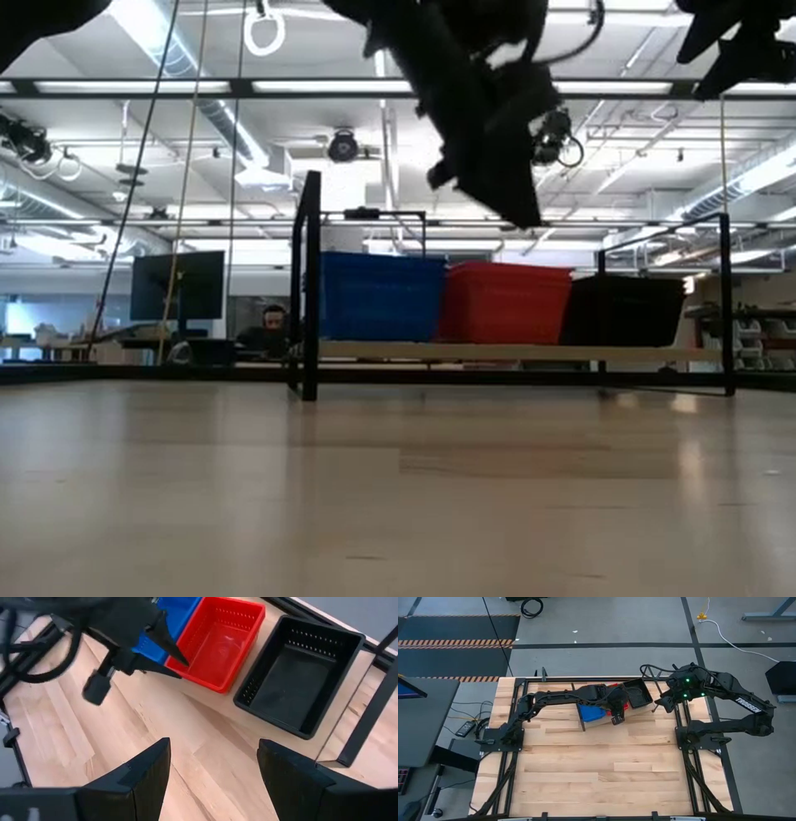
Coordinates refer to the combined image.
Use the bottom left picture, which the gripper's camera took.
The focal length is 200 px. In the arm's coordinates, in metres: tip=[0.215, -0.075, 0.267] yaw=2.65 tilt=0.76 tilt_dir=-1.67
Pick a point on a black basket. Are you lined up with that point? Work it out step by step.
Black basket: pixel (298, 671)
Where the gripper would land if it went straight down: (257, 769)
Gap right in the picture ~ 0.083 m
Gap up in the picture ~ 0.151 m
Picture right, in the arm's axes = (cos(yaw), sin(yaw)) = (cos(2.65), sin(2.65)) = (-0.882, 0.472)
Picture up, in the arm's axes = (-sin(yaw), cos(yaw)) = (-0.472, -0.882)
Move = gap right * picture right + gap up * picture up = 0.083 * (-0.882, 0.472) + 0.151 * (-0.472, -0.882) = (-0.144, -0.094) m
Target = tip + move = (0.215, -0.075) + (-0.144, -0.094) = (0.071, -0.169) m
Distance to move = sqrt((-0.144)**2 + (-0.094)**2) = 0.172 m
Lined up (within 0.02 m)? 0.172 >= 0.02, so no
